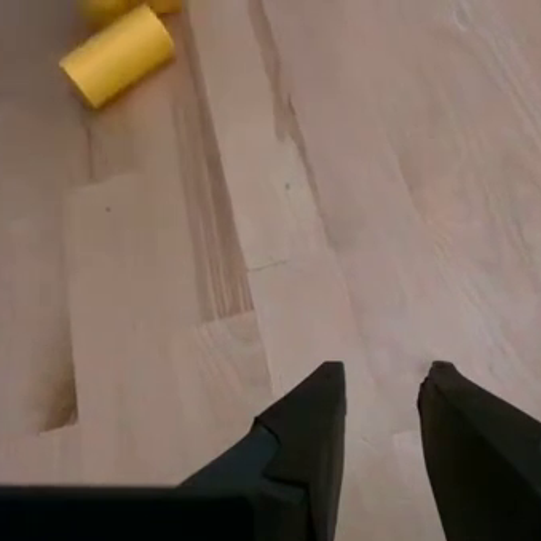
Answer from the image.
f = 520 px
[INFO] object length the yellow cylinder at pixel 131,47: 6.0 centimetres
